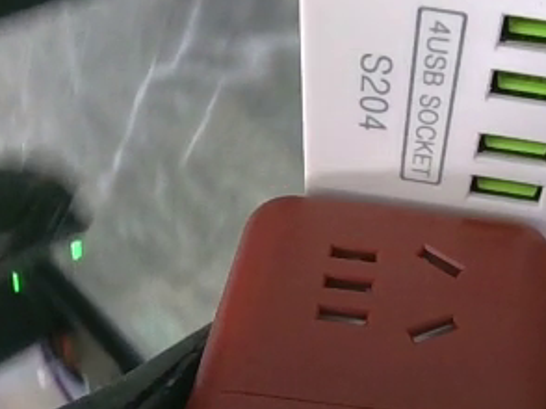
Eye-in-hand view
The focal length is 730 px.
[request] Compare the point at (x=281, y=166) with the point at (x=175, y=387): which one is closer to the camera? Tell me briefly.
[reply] Going with the point at (x=175, y=387).
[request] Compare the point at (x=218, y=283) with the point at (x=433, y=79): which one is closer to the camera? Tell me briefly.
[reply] Going with the point at (x=433, y=79).
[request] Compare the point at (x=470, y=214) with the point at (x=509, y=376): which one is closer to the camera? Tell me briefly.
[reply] Going with the point at (x=509, y=376).
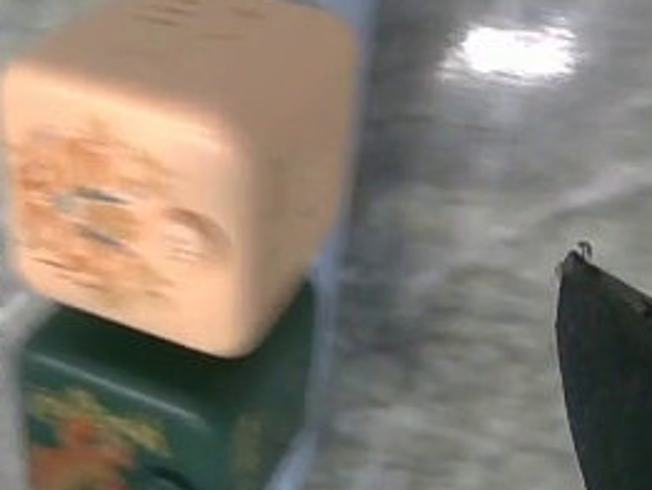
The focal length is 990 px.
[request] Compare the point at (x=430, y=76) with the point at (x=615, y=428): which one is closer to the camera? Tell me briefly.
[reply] Going with the point at (x=615, y=428).
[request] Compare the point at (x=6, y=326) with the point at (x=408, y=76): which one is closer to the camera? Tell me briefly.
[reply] Going with the point at (x=408, y=76).
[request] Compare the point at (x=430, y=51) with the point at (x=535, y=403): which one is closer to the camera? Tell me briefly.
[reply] Going with the point at (x=430, y=51).
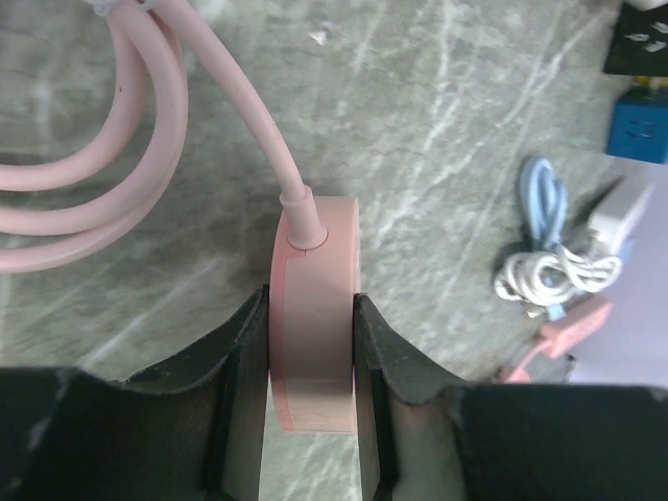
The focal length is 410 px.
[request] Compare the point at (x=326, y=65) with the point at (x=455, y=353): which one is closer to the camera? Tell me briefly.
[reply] Going with the point at (x=326, y=65).
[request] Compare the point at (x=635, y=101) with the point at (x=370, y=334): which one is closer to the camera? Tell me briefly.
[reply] Going with the point at (x=370, y=334).
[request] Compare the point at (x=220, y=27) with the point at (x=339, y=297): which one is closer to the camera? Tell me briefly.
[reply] Going with the point at (x=339, y=297).
